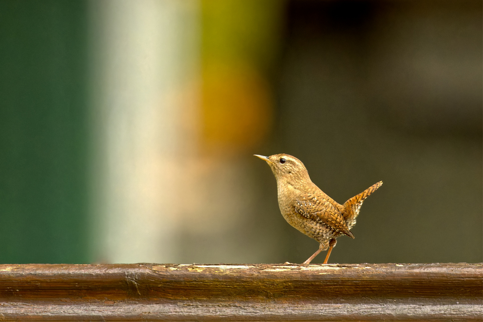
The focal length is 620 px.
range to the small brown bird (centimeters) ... 37.9
